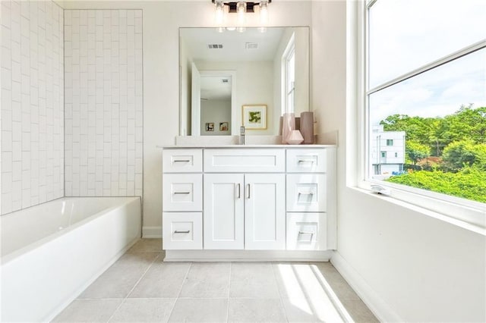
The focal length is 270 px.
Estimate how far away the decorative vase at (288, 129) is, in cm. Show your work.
Opposite edges: (288, 112), (286, 143)
Physical span ≈ 25.8 cm
Apparent span = √((288 - 286)² + (143 - 112)²) = 31 px
Depth = focal length × physical span / apparent span = 270 × 25.8 / 31 = 224.7 cm
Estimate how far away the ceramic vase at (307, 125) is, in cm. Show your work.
Opposite edges: (307, 111), (307, 144)
Physical span ≈ 27.5 cm
Apparent span = 144 - 111 = 33 px
Depth = focal length × physical span / apparent span = 270 × 27.5 / 33 = 225.0 cm
